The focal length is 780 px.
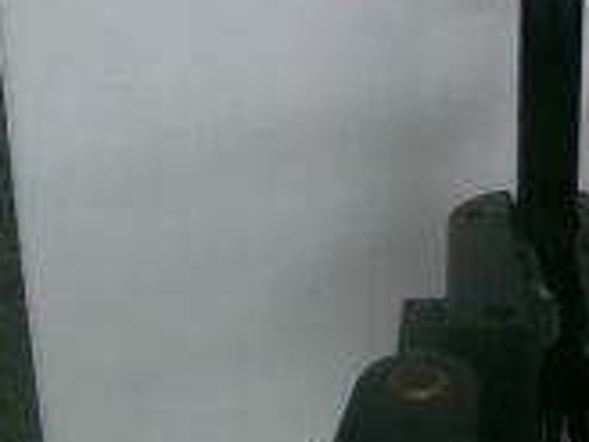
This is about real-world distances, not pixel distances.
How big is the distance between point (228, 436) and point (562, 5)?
0.143 metres

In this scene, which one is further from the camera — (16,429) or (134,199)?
(16,429)

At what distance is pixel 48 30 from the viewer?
18.1 centimetres

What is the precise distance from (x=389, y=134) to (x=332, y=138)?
0.013m

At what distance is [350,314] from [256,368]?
0.026 m

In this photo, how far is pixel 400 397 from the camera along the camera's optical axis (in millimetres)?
71

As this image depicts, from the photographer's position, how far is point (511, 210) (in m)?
0.105

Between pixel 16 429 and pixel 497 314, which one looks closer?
pixel 497 314

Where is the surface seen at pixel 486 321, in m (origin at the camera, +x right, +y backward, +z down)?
(0.020, -0.077, 0.010)

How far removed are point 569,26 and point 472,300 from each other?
0.111 ft

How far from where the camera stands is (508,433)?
0.254ft

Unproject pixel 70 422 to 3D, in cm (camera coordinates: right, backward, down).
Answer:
(-5.1, -20.0, 4.8)

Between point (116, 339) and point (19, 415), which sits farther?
point (19, 415)

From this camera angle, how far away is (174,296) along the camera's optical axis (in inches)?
7.51

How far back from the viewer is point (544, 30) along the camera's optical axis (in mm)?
87

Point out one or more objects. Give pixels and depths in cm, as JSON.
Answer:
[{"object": "handle", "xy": [551, 48], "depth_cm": 8.7}, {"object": "white lid", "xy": [242, 138], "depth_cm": 18.1}]

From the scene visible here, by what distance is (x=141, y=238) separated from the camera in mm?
189

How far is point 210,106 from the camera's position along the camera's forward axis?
0.181 metres
